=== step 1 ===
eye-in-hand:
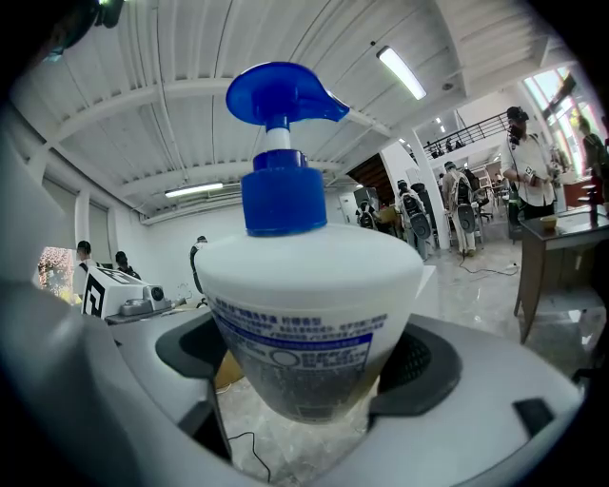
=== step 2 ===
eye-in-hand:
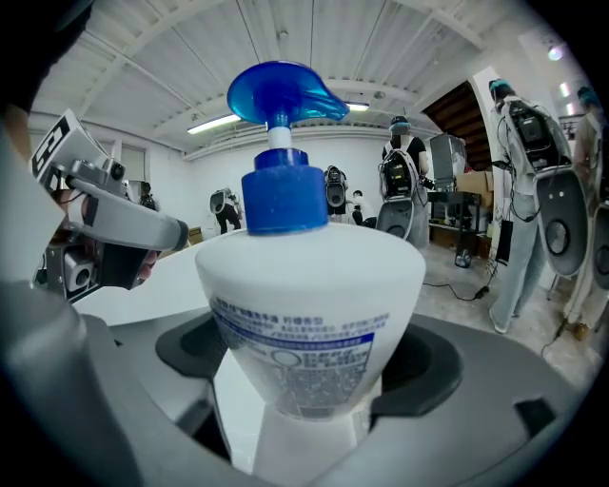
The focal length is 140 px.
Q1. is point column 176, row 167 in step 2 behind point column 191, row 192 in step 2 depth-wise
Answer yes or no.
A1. no

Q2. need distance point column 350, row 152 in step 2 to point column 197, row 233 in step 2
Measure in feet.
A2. 14.0 feet

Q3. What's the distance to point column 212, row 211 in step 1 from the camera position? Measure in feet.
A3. 12.0 feet

